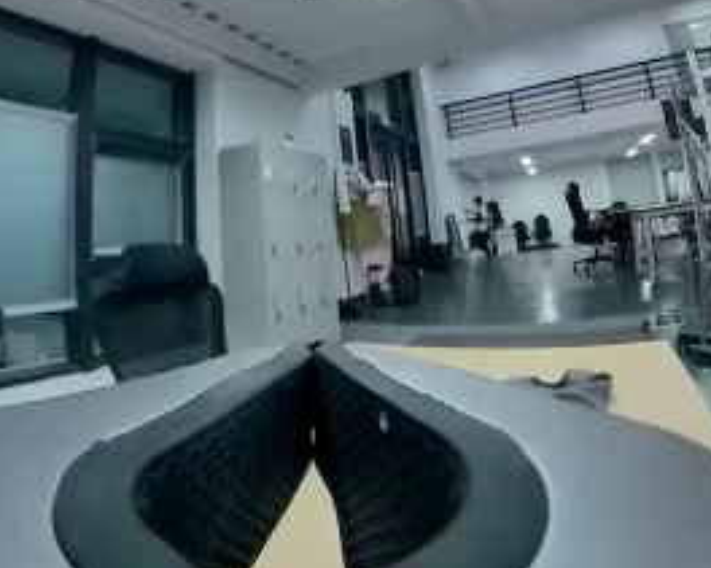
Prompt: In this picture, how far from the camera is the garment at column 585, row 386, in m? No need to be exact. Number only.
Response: 0.79

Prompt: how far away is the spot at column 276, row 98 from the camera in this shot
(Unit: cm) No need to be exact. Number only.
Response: 346

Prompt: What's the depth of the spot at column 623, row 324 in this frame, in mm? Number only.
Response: 2895

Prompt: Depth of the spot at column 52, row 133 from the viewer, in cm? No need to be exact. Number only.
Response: 204

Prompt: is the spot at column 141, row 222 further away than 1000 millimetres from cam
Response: Yes

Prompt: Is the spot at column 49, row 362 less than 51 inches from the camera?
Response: No

